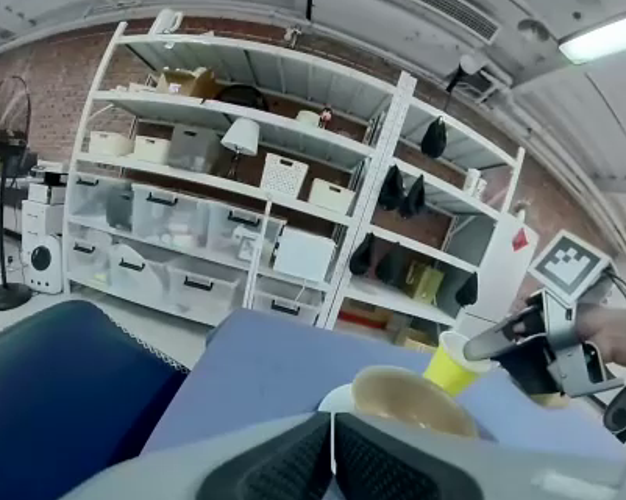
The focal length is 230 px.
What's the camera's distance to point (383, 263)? about 5 ft
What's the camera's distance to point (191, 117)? about 5 ft
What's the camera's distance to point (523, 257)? about 5 ft
